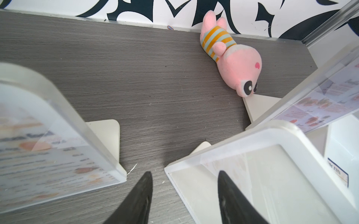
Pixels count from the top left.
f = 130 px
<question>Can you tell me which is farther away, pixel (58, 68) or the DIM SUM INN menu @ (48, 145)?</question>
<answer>pixel (58, 68)</answer>
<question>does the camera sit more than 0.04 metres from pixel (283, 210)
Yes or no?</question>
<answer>yes</answer>
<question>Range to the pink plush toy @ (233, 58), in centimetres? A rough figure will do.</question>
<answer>28 centimetres</answer>
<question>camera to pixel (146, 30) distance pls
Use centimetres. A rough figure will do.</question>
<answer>34 centimetres</answer>
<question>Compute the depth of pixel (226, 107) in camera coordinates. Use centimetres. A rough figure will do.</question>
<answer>32 centimetres</answer>
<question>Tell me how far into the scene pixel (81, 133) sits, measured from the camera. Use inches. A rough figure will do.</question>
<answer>3 inches</answer>
